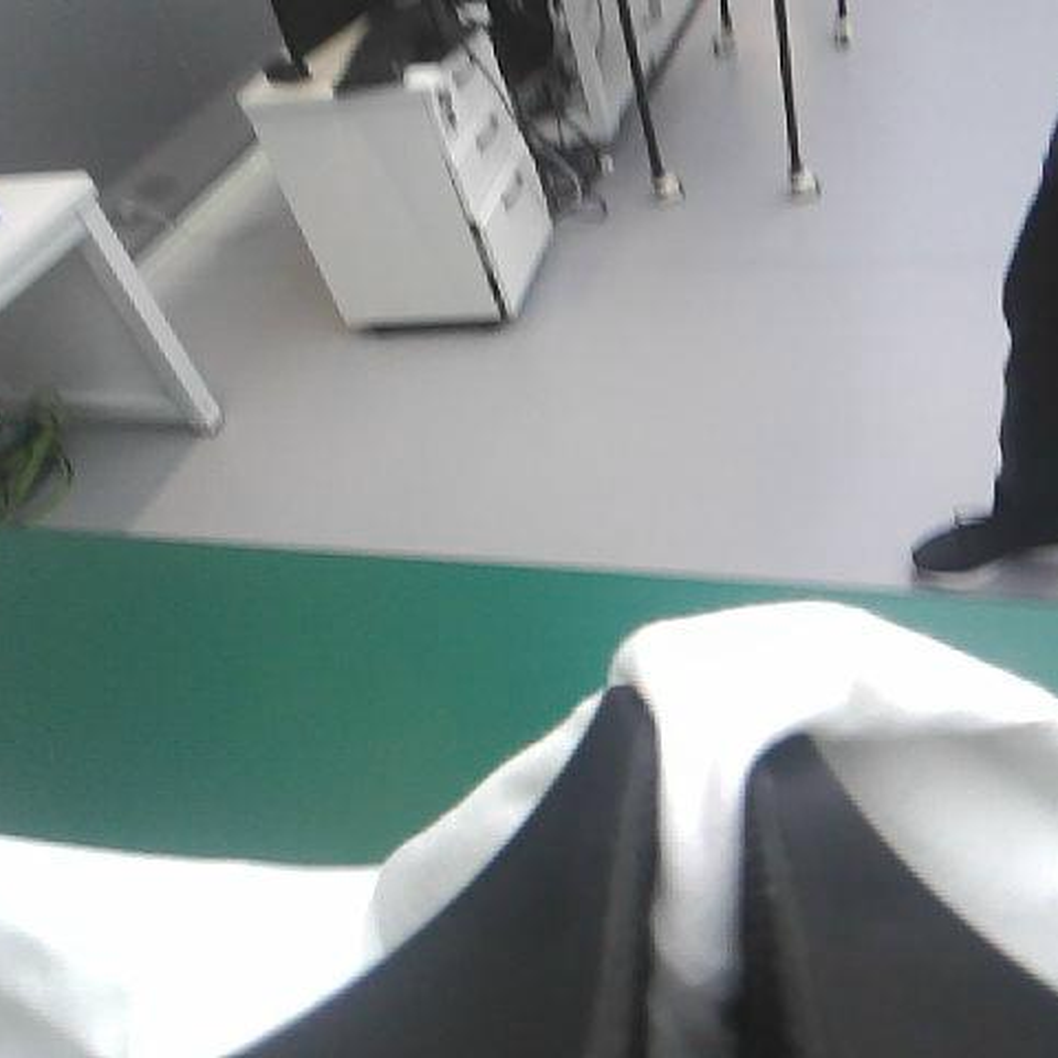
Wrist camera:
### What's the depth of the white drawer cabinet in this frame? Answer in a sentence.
The distance from the camera to the white drawer cabinet is 2.24 m.

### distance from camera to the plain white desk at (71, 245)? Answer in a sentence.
From the lens, the plain white desk is about 1.99 m away.

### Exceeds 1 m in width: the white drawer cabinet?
no

